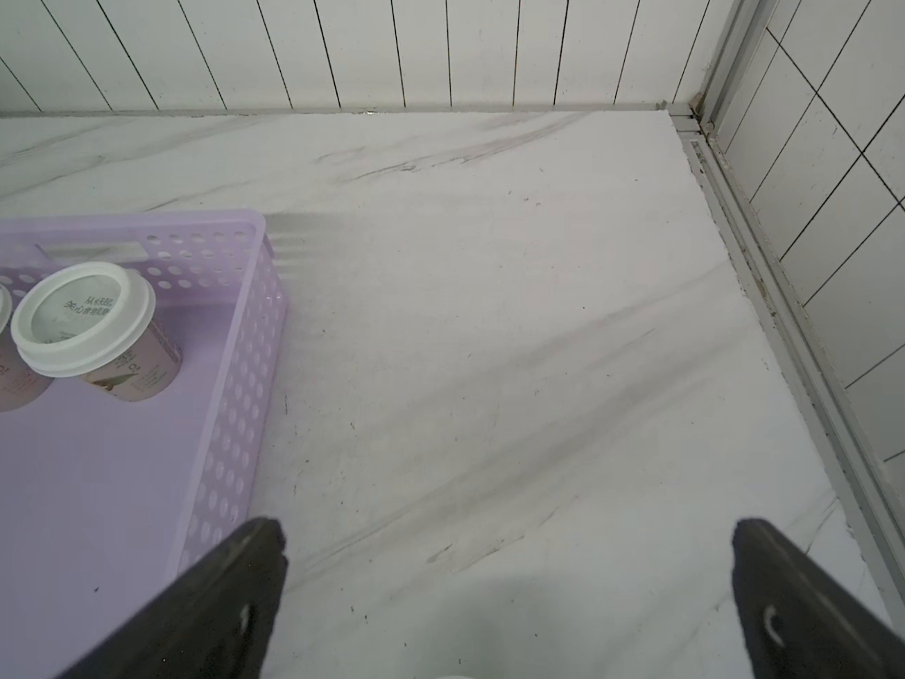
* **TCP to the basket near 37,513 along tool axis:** 13.1 cm
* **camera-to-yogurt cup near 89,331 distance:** 27.0 cm
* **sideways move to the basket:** left: 29.1 cm
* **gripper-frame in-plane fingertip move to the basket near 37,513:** left: 29.1 cm, down: 16.1 cm
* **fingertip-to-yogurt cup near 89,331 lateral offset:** left: 24.5 cm
